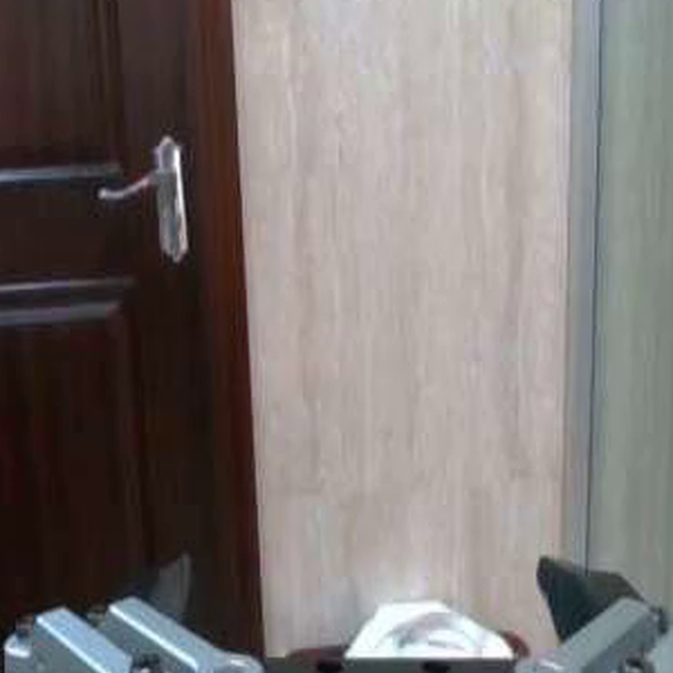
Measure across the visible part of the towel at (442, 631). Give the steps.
Actual size ≈ 21.1 cm
Opposite edges: (360, 631), (496, 631)
Apparent size = 496 - 360 = 136 px
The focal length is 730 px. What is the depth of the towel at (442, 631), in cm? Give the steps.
Distance = focal length × actual size / apparent size = 730 × 21.1 / 136 = 113.3 cm
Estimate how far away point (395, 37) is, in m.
1.073
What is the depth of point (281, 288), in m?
1.109
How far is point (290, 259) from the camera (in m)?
1.103
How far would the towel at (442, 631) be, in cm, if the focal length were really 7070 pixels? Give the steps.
Distance = focal length × actual size / apparent size = 7070 × 21.1 / 136 = 1096.9 cm
